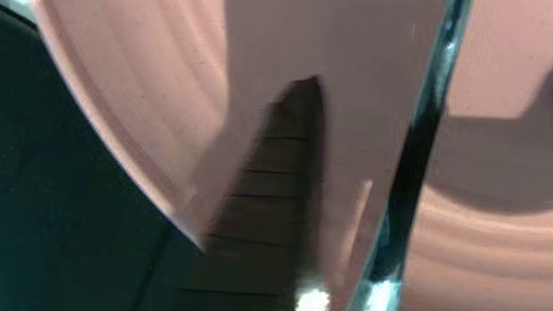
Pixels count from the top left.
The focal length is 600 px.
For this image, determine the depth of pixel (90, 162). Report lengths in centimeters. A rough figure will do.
About 17 centimeters from the camera.
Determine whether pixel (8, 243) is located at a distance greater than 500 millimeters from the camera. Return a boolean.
false
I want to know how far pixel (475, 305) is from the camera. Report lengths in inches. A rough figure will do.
Close to 5 inches.
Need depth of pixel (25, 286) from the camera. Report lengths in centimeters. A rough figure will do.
Somewhere near 20 centimeters.
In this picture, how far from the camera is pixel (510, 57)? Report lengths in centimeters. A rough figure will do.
Approximately 12 centimeters.
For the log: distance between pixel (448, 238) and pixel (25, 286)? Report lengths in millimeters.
About 136 millimeters.
